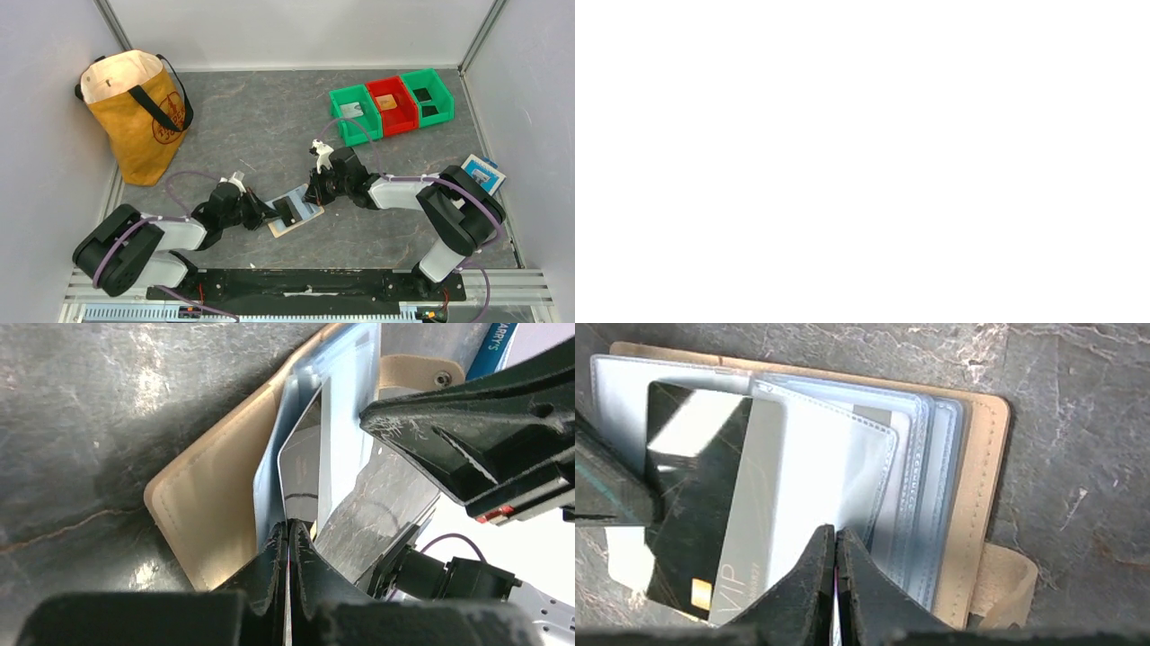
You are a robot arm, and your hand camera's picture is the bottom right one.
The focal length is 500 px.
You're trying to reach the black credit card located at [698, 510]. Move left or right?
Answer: Left.
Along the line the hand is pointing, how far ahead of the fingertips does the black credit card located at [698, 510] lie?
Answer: ~0.025 meters.
